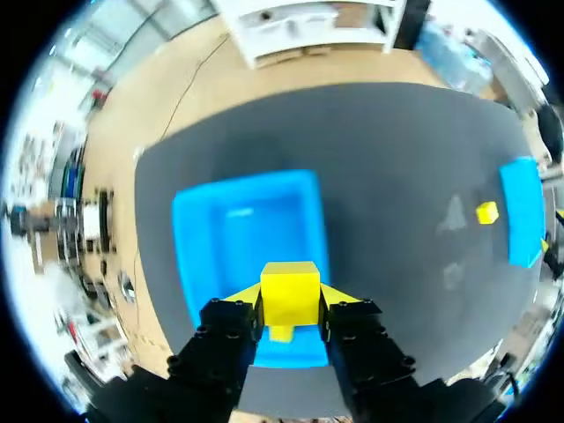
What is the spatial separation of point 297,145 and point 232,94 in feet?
3.95

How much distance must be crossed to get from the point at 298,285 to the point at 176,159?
0.31 m

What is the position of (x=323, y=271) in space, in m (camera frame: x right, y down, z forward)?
(0.033, 0.056, 0.178)

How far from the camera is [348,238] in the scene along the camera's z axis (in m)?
0.24

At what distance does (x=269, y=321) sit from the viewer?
98 mm

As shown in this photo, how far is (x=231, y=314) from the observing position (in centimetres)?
7.7

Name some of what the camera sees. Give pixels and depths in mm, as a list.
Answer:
- yellow cube (290,292): 98 mm
- bin (221,229): 263 mm

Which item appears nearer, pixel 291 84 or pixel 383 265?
pixel 383 265

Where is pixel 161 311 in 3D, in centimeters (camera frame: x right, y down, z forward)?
(-26.4, 19.7, 27.4)

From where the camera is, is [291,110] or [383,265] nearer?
[383,265]

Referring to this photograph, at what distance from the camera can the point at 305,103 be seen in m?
0.25

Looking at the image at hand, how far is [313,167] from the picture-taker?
9.74 inches

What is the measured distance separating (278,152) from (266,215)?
91 millimetres

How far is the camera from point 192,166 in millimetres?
274

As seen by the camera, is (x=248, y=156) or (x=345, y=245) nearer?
(x=345, y=245)

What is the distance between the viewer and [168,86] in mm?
1159

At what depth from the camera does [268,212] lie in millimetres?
254

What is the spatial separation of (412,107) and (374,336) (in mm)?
343
